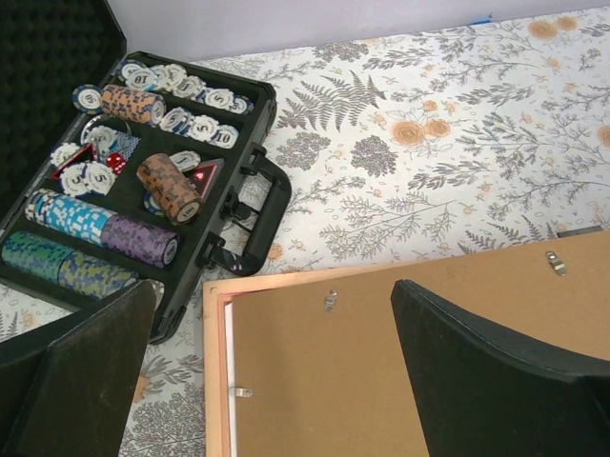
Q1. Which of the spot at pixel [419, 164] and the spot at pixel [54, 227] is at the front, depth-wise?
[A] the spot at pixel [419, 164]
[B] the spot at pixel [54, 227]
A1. [B]

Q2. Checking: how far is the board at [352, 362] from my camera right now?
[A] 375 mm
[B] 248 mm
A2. [A]

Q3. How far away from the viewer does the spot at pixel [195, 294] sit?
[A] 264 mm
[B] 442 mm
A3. [B]

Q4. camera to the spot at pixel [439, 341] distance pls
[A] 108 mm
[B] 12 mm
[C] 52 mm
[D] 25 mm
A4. [A]

